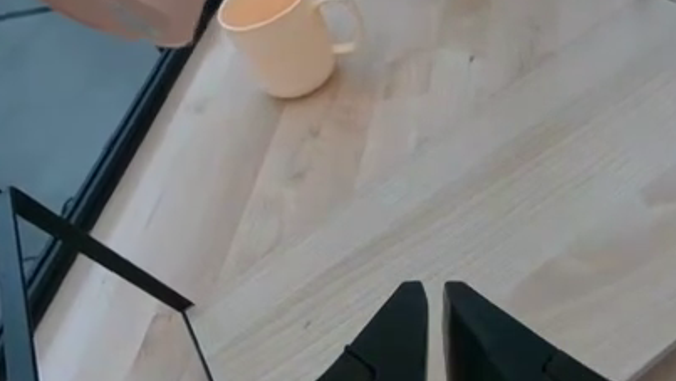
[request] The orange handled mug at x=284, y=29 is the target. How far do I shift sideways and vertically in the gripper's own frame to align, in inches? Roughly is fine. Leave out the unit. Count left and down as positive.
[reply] +4, -2
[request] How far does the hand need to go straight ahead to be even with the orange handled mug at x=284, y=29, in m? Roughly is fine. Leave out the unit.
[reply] 0.38
